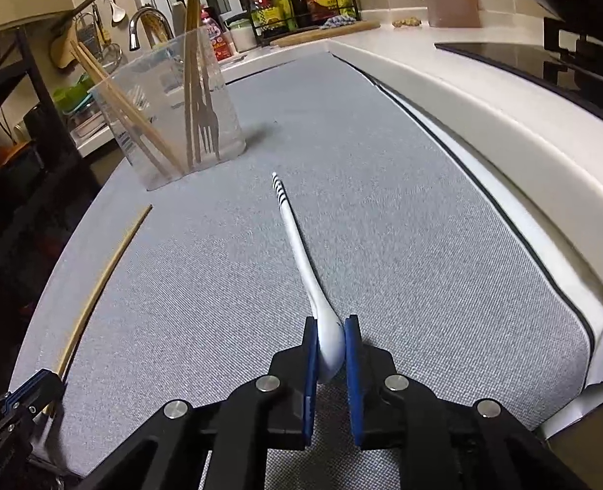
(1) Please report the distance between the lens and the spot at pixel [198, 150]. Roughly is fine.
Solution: Depth: 32 cm.
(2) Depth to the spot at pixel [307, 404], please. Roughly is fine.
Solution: 7 cm or so.
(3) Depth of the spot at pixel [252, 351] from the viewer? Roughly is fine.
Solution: Looks like 15 cm.
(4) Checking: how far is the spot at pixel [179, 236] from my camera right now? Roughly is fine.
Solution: Its depth is about 24 cm.
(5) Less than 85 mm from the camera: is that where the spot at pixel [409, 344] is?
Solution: No.
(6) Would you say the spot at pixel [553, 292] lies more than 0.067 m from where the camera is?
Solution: Yes.
